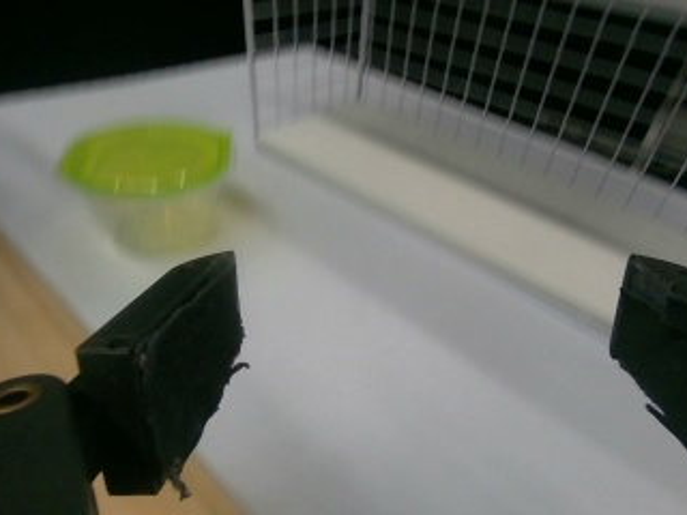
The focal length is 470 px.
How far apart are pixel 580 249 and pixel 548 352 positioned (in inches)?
4.13

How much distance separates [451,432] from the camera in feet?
0.78

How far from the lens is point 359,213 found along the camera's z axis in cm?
39.0

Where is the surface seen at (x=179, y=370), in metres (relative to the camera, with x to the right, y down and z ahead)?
(-0.025, 0.018, 0.074)

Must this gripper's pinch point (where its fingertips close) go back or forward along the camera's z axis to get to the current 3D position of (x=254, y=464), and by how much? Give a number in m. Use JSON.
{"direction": "forward", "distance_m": 0.112}

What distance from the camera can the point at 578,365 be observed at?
27.5 centimetres

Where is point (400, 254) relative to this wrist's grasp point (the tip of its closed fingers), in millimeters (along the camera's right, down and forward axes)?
(26, -9, 239)

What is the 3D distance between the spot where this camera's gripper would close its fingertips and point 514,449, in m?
0.17

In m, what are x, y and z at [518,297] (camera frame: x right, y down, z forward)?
(0.124, 0.028, 0.320)

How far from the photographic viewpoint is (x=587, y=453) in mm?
230

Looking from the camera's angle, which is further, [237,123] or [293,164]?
[237,123]

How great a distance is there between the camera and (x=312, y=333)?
0.29 metres

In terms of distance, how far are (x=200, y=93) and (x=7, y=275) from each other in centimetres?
31.8

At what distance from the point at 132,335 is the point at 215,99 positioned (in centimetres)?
54.0

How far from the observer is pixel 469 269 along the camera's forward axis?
13.43 inches

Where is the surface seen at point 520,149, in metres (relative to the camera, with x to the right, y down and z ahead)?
(0.194, -0.119, 0.497)

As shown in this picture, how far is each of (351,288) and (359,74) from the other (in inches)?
13.18

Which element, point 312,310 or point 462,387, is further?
point 312,310

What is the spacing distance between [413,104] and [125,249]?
386mm

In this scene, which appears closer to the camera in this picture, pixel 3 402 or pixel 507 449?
pixel 3 402

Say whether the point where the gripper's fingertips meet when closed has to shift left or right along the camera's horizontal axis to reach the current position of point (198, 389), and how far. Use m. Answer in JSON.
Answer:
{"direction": "left", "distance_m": 0.042}

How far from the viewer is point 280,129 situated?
474mm

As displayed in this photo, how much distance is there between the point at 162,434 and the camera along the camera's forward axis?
0.07m

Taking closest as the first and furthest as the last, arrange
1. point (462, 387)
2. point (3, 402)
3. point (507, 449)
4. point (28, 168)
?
point (3, 402), point (507, 449), point (462, 387), point (28, 168)

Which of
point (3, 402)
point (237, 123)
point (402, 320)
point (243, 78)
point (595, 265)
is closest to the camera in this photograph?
point (3, 402)

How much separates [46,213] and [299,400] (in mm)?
256

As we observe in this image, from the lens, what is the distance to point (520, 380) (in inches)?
10.40
